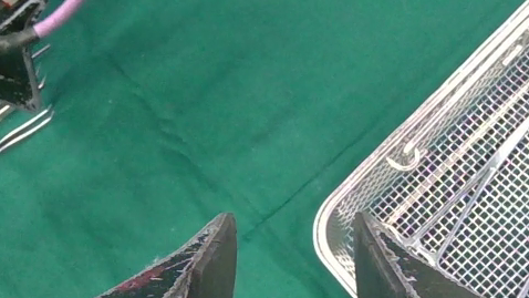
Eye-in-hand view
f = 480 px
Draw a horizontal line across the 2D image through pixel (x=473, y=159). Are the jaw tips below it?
Yes.
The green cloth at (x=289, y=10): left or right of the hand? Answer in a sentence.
To grasp the green cloth, the jaws have to slide left.
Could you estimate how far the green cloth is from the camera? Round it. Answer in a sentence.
From the lens, the green cloth is about 15 inches away.
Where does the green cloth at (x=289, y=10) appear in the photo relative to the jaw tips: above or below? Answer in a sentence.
In the photo, the green cloth at (x=289, y=10) is above the jaw tips.
